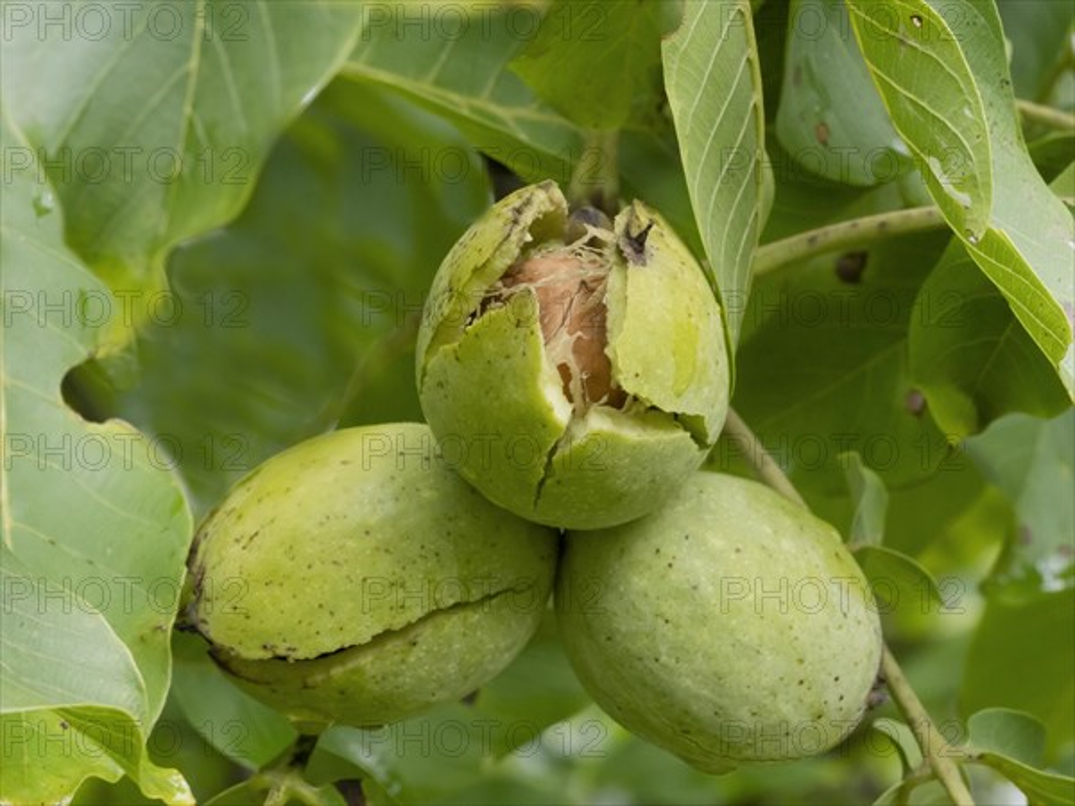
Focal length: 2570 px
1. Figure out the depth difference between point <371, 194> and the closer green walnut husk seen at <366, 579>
It's 0.188 metres deeper.
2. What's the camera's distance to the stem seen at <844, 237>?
0.410 metres, roughly.
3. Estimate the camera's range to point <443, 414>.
0.353 metres or so.
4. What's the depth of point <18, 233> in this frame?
Maybe 0.381 metres.
